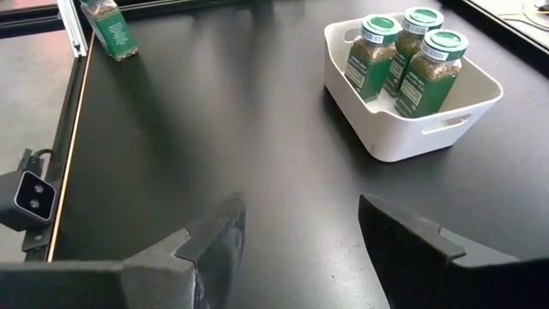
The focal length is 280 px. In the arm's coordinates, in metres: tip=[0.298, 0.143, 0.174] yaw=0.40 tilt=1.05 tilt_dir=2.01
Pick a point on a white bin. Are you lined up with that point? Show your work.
White bin: at (399, 137)
Where the gripper would land if lowered vertically: (299, 304)
Error right in the picture ≈ 0.112 m
Error up in the picture ≈ 0.149 m
Picture right, in the arm's axes = (cos(yaw), sin(yaw)) = (cos(0.40), sin(0.40)) = (0.921, 0.389)
Picture up, in the arm's axes = (-sin(yaw), cos(yaw)) = (-0.389, 0.921)
Move = error right × picture right + error up × picture up = 0.112 × (0.921, 0.389) + 0.149 × (-0.389, 0.921) = (0.045, 0.181) m
Target = tip + move = (0.298, 0.143) + (0.045, 0.181) = (0.343, 0.324) m
Length of the move = √(0.045² + 0.181²) = 0.187 m
Lined up (within 0.02 m)? 0.187 ≥ 0.02, so no
